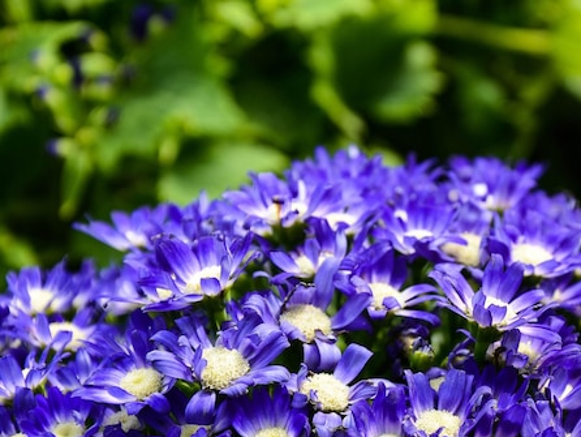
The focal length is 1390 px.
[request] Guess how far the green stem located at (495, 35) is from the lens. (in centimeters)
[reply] approx. 62.9 cm
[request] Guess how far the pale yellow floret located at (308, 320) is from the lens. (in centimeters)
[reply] approx. 29.9 cm
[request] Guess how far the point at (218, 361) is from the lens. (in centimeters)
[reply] approx. 28.9 cm
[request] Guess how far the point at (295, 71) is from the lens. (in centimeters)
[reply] approx. 60.8 cm
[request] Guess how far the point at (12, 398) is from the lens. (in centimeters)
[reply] approx. 30.6 cm
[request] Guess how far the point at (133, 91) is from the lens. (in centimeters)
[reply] approx. 53.5 cm
